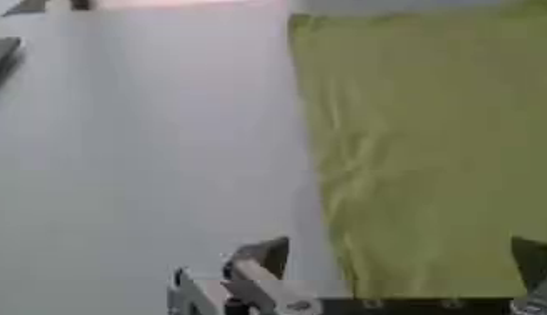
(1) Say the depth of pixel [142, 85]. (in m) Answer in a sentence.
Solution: From where the picture was taken, pixel [142, 85] is about 0.495 metres away.
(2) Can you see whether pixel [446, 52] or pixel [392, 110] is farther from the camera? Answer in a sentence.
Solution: In terms of distance to the camera, between pixel [446, 52] and pixel [392, 110] the larger belongs to pixel [446, 52].
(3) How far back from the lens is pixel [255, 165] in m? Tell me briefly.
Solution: Pixel [255, 165] appears at a camera distance of 0.367 metres.
